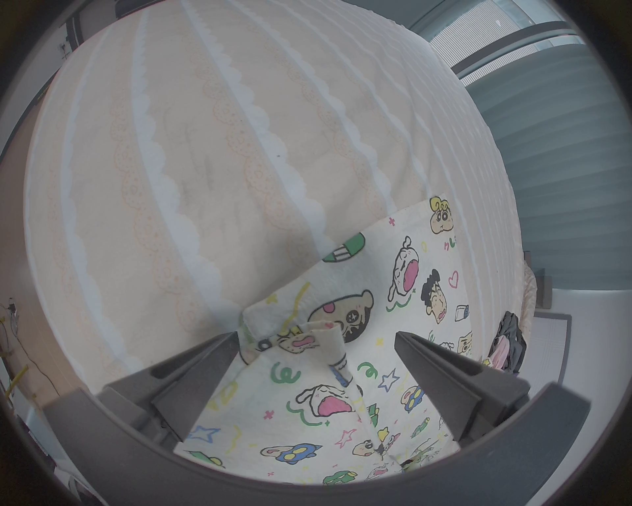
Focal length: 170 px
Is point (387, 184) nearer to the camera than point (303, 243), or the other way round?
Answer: point (303, 243)
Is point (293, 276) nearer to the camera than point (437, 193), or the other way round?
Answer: point (293, 276)
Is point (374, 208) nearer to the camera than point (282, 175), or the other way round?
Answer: point (282, 175)
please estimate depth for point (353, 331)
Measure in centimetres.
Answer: 12.3 cm
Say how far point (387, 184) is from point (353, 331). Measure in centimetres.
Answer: 13.1 cm
